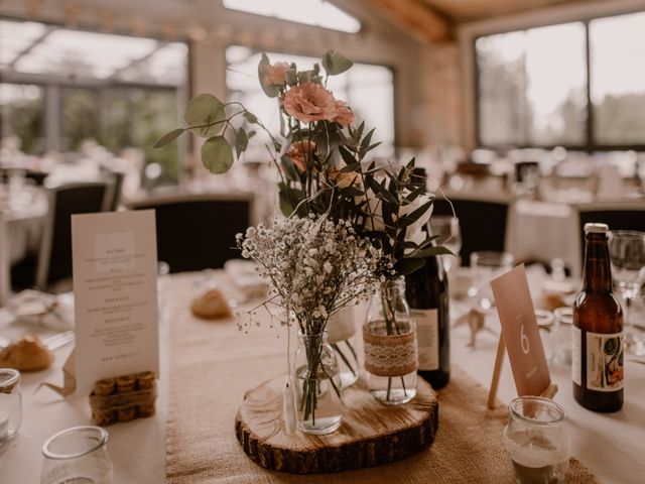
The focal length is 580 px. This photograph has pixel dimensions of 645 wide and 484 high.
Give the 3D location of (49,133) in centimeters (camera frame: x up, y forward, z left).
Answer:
(231, 1241, 581)

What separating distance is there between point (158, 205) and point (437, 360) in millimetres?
1543

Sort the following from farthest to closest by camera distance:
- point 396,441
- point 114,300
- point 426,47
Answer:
1. point 426,47
2. point 114,300
3. point 396,441

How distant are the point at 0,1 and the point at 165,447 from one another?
6.30m

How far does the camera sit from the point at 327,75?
2.87 ft

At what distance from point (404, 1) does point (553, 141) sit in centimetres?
276

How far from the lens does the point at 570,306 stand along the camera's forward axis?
55.1 inches

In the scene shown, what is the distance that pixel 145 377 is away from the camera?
0.95 meters

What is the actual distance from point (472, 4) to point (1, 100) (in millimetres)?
9451

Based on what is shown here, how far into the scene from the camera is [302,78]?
839 millimetres

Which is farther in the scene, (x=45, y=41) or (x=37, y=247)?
(x=45, y=41)

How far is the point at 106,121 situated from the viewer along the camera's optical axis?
1258 centimetres

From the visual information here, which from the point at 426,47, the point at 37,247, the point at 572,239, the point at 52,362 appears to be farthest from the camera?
the point at 426,47

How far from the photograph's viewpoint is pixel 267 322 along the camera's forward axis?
1432 millimetres

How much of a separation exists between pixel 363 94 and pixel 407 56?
89cm

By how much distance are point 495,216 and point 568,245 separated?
1385 millimetres

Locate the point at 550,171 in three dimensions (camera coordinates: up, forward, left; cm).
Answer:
(68, 568, -223)

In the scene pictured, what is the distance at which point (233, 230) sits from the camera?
2.38 meters

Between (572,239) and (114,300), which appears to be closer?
(114,300)

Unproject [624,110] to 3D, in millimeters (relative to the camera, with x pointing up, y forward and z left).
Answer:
(1598, 7074, -3668)

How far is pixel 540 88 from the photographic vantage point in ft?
25.5

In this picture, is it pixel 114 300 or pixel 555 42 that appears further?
pixel 555 42

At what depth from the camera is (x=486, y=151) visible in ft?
27.3
